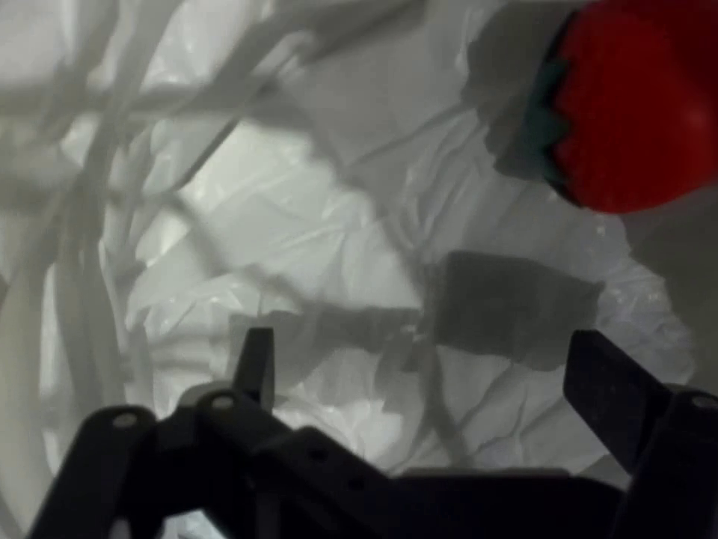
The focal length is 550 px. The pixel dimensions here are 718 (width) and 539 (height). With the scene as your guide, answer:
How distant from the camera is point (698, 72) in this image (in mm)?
103

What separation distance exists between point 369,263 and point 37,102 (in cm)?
9.8

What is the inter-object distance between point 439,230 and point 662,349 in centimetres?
8.3

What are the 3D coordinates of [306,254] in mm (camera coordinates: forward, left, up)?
(167, 16, 4)

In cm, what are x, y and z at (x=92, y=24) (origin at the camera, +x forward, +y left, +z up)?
(11.2, 5.6, 5.2)

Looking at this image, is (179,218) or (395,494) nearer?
(395,494)

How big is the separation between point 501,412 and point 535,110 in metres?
0.115

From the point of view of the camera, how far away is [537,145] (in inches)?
4.92

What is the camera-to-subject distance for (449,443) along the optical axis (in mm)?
205

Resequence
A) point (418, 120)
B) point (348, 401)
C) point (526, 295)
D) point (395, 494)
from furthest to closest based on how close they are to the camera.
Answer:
point (348, 401)
point (526, 295)
point (418, 120)
point (395, 494)

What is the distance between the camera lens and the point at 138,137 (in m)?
0.145

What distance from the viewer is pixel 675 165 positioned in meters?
0.110

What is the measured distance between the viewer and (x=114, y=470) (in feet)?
0.296

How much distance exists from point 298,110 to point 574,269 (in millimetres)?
94

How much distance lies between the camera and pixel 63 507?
0.082 metres

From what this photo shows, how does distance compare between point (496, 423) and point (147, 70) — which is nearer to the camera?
point (147, 70)

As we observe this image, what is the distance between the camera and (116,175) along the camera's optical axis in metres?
0.150
